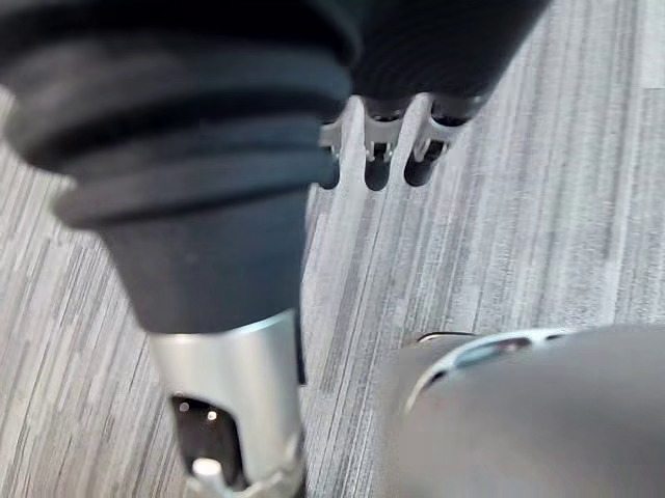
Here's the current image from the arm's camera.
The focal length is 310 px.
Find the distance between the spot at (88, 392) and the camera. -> Roughly 864 mm from the viewpoint.
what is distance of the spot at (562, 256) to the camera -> Roughly 531 mm.
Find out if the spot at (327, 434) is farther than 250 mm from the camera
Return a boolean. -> true
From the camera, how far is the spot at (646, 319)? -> Estimated at 470 mm.
